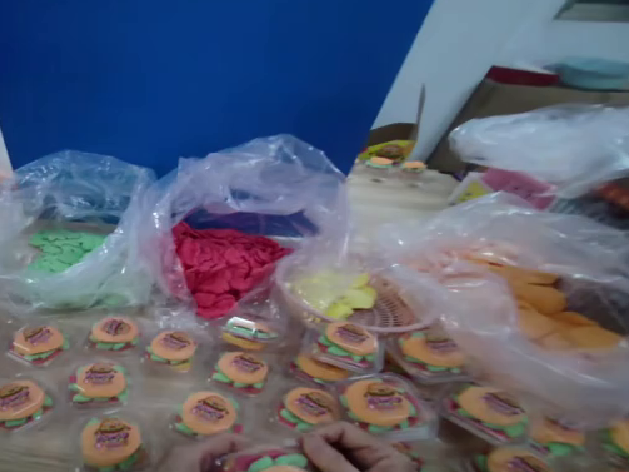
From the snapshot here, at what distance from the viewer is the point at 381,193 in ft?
4.308

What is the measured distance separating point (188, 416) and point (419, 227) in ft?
1.717

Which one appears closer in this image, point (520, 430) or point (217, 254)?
point (520, 430)

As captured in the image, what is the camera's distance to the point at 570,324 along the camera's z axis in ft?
2.384

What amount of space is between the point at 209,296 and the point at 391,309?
11.58 inches

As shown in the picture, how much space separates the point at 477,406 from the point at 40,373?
1.585 feet

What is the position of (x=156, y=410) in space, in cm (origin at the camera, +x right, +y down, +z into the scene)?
(-16.5, 25.9, 38.6)

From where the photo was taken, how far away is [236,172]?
482 mm

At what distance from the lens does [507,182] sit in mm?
1073

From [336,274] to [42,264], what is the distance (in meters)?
0.459

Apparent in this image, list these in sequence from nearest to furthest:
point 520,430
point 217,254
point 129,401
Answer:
1. point 129,401
2. point 520,430
3. point 217,254

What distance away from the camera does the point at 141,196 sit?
0.508 meters

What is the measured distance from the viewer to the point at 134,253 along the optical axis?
1.632 feet

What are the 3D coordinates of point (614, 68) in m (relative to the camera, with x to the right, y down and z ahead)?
(0.960, -0.747, 2.012)

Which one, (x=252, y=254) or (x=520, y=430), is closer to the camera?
(x=520, y=430)

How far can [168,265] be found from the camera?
0.510 meters

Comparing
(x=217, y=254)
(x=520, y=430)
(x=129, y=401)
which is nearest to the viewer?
(x=129, y=401)

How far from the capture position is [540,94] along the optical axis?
193.0cm

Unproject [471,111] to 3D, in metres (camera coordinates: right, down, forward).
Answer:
(0.527, -0.607, 1.929)

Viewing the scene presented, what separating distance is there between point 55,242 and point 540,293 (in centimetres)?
77.5

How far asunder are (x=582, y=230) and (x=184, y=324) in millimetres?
538

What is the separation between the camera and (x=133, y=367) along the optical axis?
0.419m
